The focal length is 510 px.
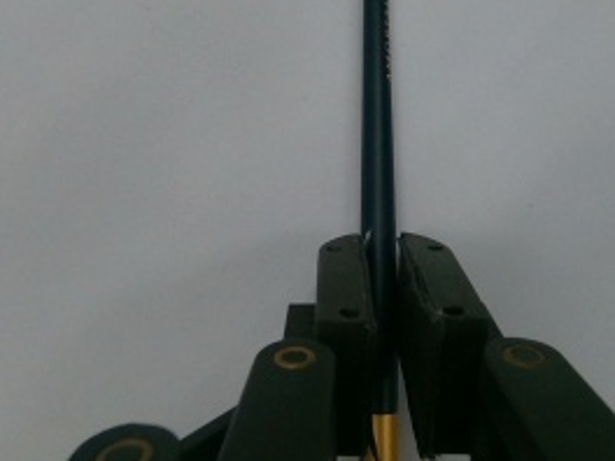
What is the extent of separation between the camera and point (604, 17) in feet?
0.384

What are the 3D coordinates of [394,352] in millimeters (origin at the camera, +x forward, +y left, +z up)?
(90, -16, -22)

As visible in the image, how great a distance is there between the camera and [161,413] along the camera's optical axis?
11.1 centimetres

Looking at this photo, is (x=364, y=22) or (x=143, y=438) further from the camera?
(x=364, y=22)

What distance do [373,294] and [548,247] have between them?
46mm

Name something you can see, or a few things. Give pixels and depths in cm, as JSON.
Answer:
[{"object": "thin dark pencil", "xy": [376, 110], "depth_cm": 11.5}]

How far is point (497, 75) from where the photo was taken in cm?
11.7

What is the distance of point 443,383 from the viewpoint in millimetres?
73

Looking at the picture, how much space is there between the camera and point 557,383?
2.46 inches

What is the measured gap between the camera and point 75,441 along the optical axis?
0.367 feet

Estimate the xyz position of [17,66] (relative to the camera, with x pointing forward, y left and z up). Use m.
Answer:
(0.127, 0.070, 0.040)

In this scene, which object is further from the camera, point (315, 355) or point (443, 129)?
point (443, 129)

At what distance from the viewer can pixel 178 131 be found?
121mm

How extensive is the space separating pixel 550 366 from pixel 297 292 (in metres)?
0.059

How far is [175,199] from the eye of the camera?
119 mm

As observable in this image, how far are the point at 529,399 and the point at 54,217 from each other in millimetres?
108

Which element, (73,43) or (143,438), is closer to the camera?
(143,438)

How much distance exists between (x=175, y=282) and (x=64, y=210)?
0.032 metres
